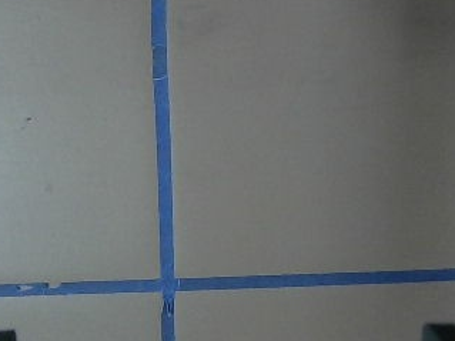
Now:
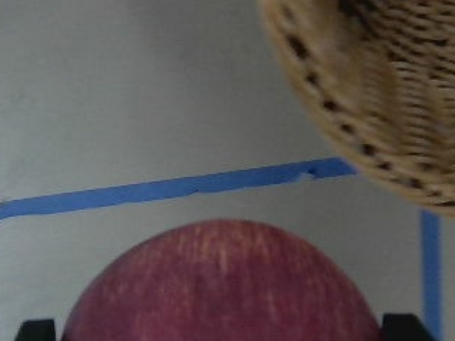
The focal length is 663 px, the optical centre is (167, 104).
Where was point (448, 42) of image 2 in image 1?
out of view
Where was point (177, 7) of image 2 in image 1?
out of view
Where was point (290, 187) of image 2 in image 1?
out of view
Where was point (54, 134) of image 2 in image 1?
out of view
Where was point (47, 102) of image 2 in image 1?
out of view
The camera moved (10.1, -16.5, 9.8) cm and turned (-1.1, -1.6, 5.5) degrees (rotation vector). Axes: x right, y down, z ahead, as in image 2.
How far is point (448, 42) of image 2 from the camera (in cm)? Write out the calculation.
Same point in image 1: out of view, so can't triangulate
Depth ≈ 30.3 cm
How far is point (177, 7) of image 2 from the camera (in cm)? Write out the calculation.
Same point in image 1: out of view, so can't triangulate
Depth ≈ 31.0 cm
